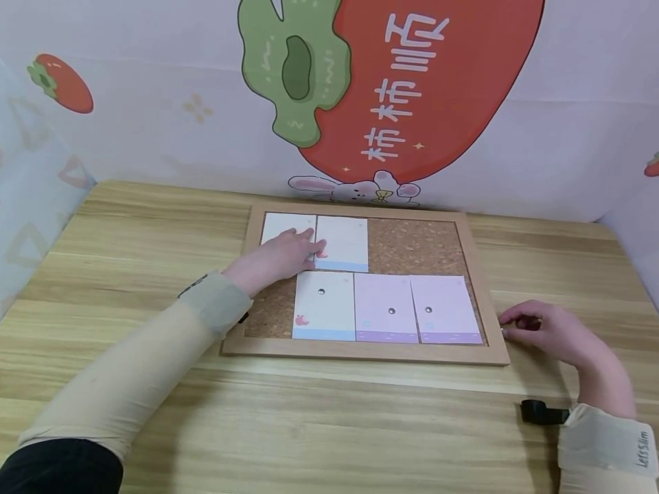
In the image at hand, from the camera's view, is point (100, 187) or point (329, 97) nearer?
point (329, 97)

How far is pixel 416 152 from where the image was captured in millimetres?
492

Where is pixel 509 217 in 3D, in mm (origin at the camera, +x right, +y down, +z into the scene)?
(354, -64, 643)

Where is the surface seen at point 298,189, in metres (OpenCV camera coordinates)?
(-0.056, -0.116, 0.579)

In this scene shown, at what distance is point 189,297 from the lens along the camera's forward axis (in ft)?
1.137

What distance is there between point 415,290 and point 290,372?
23.4 cm

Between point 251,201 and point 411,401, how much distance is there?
17.39 inches

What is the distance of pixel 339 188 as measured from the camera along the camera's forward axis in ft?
1.872

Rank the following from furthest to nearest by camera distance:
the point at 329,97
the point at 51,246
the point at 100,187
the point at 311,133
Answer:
1. the point at 100,187
2. the point at 51,246
3. the point at 311,133
4. the point at 329,97

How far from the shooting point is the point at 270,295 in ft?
1.602

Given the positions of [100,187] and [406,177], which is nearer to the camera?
[406,177]

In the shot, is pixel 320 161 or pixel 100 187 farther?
pixel 100 187

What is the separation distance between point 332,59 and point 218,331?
372 millimetres

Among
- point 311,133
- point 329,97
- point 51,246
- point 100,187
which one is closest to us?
point 329,97

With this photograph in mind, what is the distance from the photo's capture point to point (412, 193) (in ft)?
1.870

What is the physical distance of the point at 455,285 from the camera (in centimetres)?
52.2

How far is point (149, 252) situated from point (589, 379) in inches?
25.13

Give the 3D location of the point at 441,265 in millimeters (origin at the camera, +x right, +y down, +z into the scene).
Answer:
(187, 34, 544)

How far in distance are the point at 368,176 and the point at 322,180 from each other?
0.259ft

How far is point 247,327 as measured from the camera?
1.494ft

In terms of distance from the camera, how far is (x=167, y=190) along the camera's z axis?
613mm

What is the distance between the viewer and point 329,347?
449mm

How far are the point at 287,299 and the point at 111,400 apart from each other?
25.2 centimetres
